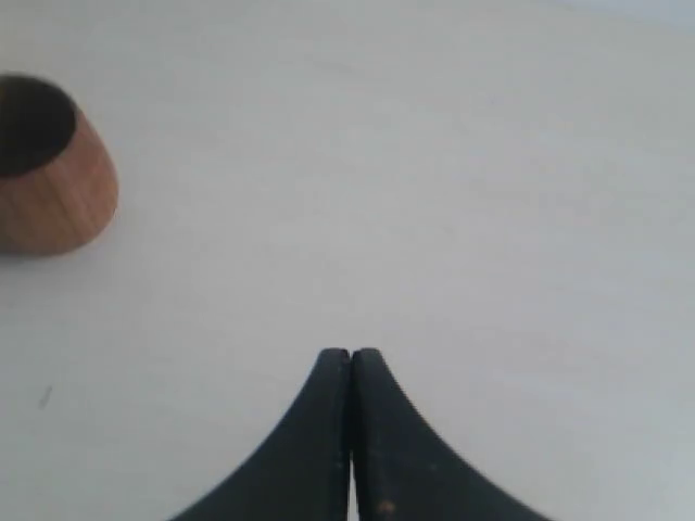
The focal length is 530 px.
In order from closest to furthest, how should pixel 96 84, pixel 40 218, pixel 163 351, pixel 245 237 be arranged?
pixel 40 218, pixel 163 351, pixel 245 237, pixel 96 84

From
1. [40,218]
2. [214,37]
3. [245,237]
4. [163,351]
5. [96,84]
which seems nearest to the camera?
[40,218]

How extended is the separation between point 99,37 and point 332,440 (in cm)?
38.8

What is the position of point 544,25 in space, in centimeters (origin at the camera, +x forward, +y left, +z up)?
(47.3, -17.4, 18.8)

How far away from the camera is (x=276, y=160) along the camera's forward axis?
35.3 cm

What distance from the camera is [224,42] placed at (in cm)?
40.0

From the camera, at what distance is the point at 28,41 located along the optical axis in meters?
0.367

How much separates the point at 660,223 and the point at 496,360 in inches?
6.81

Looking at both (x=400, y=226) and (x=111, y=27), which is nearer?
(x=400, y=226)

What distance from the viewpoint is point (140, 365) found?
0.273 metres

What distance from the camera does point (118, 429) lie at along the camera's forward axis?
0.257 meters

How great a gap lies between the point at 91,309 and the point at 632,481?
29.7cm

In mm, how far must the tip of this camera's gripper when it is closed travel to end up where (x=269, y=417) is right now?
165

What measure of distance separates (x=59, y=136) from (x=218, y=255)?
10.4 centimetres

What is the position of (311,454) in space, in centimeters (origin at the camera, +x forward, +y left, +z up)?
(7.6, 0.5, -3.0)

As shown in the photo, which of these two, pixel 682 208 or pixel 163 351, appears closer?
pixel 163 351

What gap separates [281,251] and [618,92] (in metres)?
0.317

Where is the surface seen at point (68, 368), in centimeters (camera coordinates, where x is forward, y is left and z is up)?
(26.6, 13.6, -6.3)

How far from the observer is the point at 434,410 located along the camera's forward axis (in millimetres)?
285

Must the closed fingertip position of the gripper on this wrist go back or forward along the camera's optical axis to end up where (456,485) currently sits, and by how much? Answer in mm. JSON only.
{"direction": "back", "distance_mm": 52}

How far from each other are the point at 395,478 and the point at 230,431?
21.4cm

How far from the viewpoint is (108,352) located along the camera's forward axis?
273 mm

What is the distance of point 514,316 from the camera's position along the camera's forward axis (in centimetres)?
32.1

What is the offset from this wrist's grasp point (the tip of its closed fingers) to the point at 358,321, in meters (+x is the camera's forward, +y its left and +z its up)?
(0.184, -0.006, -0.013)

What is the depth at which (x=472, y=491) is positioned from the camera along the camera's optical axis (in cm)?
6.7

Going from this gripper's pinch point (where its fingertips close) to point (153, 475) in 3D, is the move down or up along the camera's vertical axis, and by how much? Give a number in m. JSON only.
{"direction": "down", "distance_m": 0.075}

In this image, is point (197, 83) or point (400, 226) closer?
point (400, 226)
